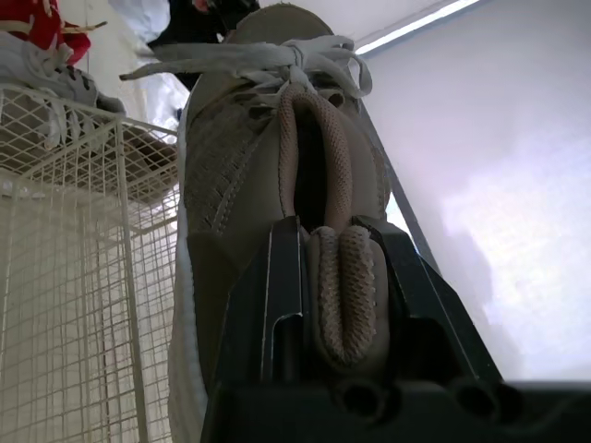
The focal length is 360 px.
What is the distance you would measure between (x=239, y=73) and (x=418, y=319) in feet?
0.366

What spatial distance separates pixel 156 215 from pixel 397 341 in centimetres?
40.9

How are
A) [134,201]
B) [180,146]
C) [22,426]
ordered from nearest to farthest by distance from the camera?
[180,146] → [22,426] → [134,201]

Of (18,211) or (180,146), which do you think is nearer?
(180,146)

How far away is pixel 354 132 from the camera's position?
11.2 centimetres

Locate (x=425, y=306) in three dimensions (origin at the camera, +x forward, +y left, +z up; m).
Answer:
(0.063, -0.023, -0.015)

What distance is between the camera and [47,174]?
325 millimetres

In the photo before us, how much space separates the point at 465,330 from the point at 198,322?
0.063 meters

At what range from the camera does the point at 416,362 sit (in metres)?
0.062

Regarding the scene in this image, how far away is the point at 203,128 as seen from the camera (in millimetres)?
138

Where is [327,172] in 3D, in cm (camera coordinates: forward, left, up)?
(10.2, -0.9, 1.4)

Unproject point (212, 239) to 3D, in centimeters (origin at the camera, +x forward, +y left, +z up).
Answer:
(10.2, 2.4, -0.5)

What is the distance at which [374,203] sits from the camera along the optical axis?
0.103 metres

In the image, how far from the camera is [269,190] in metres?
0.101

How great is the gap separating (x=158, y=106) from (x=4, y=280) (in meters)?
0.468

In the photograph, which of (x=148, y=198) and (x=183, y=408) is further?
(x=148, y=198)

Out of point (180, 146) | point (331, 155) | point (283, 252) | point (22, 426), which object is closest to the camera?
point (283, 252)

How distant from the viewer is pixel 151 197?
42.2 centimetres

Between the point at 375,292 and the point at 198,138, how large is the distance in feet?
0.321

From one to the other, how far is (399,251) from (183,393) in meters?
0.064

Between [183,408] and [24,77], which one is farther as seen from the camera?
[24,77]

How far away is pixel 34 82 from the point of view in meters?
0.336

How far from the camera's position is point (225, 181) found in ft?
0.367
